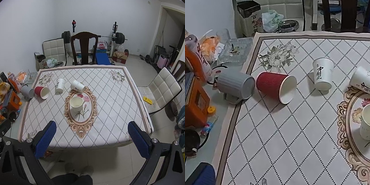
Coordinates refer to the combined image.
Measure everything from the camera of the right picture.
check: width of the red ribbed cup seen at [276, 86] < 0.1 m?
yes
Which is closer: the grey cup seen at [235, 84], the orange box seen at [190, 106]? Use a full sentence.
Out of the grey cup seen at [235, 84] and the orange box seen at [190, 106], closest to the camera is the orange box.
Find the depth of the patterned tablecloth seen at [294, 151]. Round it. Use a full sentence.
In this image, the depth of the patterned tablecloth seen at [294, 151] is roughly 52 cm.
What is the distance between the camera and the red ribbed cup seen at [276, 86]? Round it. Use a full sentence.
The red ribbed cup seen at [276, 86] appears at a camera distance of 56 cm.
